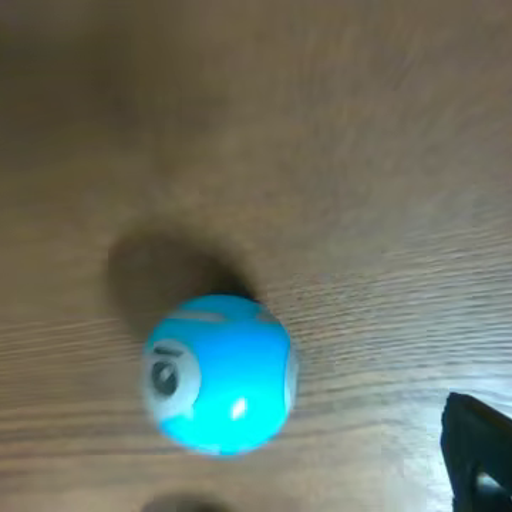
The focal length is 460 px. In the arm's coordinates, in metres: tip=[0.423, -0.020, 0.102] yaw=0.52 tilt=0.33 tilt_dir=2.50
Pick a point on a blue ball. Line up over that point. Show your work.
Blue ball: at (219, 369)
Going straight down, the gripper lands at: (219, 335)
Offset right in the picture ~ 0.000 m
Offset up in the picture ~ -0.010 m
Picture right, in the arm's axes = (cos(yaw), sin(yaw)) = (cos(0.52), sin(0.52)) = (0.868, 0.497)
Picture up, in the arm's axes = (-sin(yaw), cos(yaw)) = (-0.497, 0.868)
Move = offset right * picture right + offset up * picture up = 0.000 * (0.868, 0.497) + (-0.010) * (-0.497, 0.868) = (0.005, -0.009) m
Target = tip + move = (0.423, -0.020) + (0.005, -0.009) = (0.428, -0.029) m
Length of the move = sqrt(0.005**2 + (-0.009)**2) = 0.010 m
Lined up before moving (within 0.02 m)? 0.010 < 0.02, so yes
